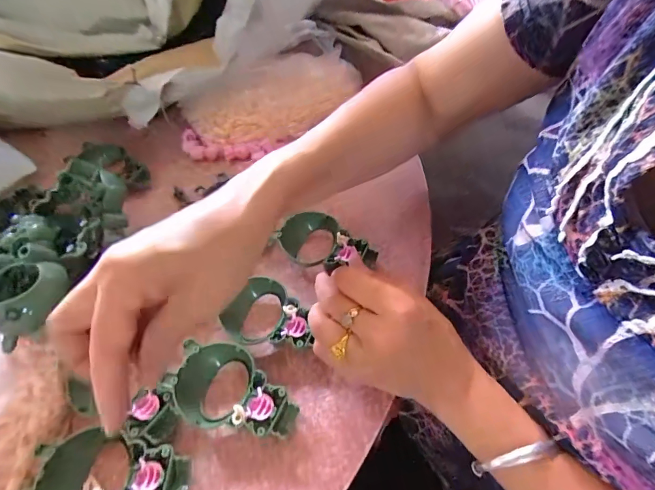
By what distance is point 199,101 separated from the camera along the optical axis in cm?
46.4

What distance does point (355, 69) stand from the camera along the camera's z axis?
1.630 ft

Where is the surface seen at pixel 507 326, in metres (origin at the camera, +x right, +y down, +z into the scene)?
(0.133, 0.060, 0.273)

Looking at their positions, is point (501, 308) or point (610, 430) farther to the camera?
point (501, 308)

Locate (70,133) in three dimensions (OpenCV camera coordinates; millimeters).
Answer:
(-346, -150, 500)

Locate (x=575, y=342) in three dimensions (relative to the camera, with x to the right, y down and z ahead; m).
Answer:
(0.144, 0.057, 0.216)

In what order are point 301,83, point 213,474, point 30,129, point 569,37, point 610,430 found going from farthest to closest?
point 30,129 > point 301,83 > point 213,474 > point 569,37 > point 610,430

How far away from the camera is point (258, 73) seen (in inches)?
18.35

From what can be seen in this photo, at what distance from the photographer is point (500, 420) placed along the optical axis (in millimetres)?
259

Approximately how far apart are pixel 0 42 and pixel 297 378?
54.9 cm

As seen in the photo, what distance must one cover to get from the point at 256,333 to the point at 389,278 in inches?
5.10

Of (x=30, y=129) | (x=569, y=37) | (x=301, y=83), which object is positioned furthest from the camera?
(x=30, y=129)

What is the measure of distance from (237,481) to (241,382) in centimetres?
6.7

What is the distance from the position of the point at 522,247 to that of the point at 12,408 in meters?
0.380

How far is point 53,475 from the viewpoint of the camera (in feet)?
0.820

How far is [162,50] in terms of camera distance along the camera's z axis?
46.8 centimetres

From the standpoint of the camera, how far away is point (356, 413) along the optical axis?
0.279 meters

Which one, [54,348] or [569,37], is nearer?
[54,348]

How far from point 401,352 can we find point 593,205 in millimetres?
136

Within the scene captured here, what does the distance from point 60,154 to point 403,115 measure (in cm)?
44.6

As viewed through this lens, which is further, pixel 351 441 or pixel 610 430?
pixel 351 441

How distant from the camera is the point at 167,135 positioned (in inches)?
20.13

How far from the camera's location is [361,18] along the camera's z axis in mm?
570
